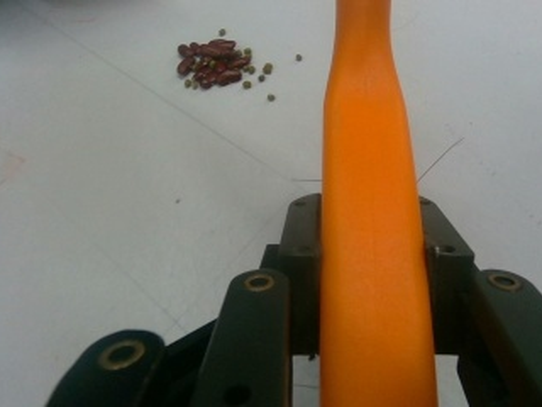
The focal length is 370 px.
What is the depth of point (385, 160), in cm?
9.2
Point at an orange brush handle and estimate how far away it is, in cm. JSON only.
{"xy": [375, 340], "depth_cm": 7.1}
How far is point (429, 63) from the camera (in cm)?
25.1
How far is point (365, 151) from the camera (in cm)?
9.3
